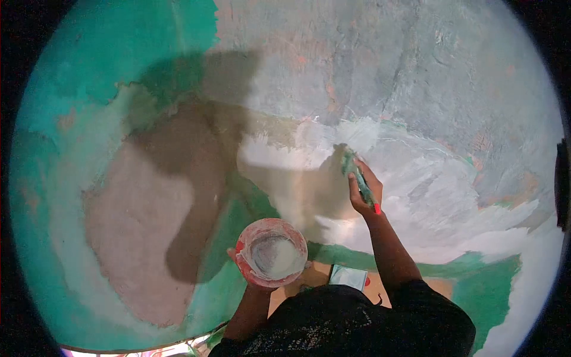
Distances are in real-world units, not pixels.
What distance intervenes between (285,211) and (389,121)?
658 millimetres

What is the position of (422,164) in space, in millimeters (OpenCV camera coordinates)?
(371, -59, 411)

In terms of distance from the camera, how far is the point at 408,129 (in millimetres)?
347

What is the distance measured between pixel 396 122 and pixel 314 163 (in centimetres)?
27.6

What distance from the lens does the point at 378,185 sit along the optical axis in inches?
14.58

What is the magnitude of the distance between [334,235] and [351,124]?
2.455 ft

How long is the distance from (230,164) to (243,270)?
1.395ft

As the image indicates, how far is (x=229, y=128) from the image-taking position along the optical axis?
51.3 cm

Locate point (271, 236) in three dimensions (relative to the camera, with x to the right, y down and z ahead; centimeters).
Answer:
(-4.2, 11.4, 39.9)

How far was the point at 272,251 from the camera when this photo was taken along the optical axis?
1.263 ft

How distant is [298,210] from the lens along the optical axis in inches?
33.14

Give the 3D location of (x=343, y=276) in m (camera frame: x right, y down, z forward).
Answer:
(0.530, 0.903, 1.597)

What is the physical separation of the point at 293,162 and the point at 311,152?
0.082 m

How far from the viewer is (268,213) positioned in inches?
35.65

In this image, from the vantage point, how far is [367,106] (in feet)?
1.141

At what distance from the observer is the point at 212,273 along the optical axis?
2.261 feet

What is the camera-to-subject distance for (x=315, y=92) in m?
0.359
